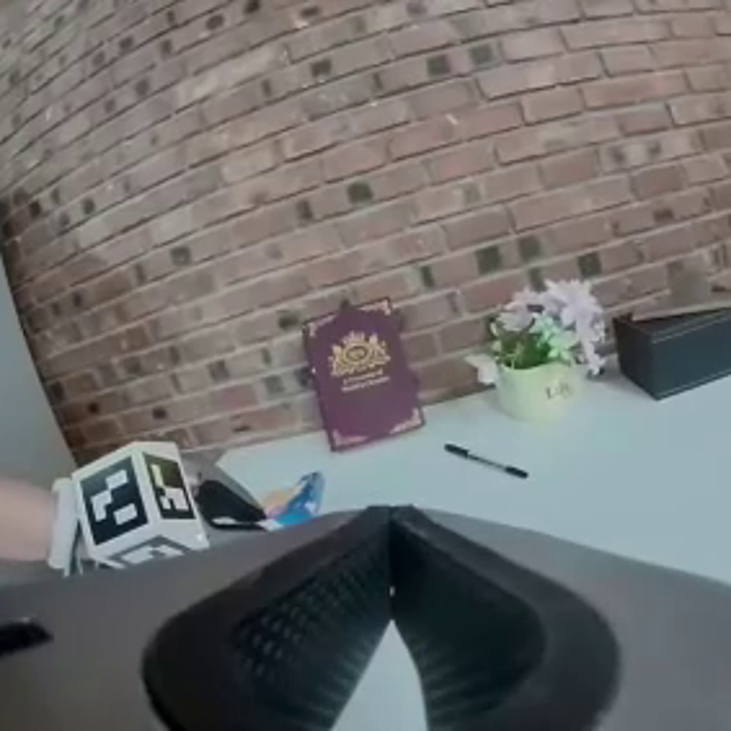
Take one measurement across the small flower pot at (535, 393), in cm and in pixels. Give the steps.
True size ~ 11.4 cm
Edge pixels: (499, 394), (577, 391)
Apparent size = sqrt((577 - 499)**2 + (394 - 391)**2) = 78 px
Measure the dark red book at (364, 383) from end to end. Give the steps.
True size ~ 21.7 cm
Edge pixels: (342, 309), (380, 438)
Apparent size = sqrt((380 - 342)**2 + (438 - 309)**2) = 134 px
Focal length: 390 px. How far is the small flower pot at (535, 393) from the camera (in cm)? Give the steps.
Depth = focal length * true size / apparent size = 390 * 11.4 / 78 = 57.0 cm
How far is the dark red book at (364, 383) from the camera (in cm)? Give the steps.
Depth = focal length * true size / apparent size = 390 * 21.7 / 134 = 63.2 cm
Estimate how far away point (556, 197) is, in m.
0.64
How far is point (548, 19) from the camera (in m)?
0.58
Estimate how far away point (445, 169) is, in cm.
64.0
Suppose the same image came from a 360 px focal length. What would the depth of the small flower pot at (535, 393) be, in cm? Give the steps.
Depth = focal length * true size / apparent size = 360 * 11.4 / 78 = 52.6 cm
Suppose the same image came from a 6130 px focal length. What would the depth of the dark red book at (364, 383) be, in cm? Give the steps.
Depth = focal length * true size / apparent size = 6130 * 21.7 / 134 = 992.7 cm
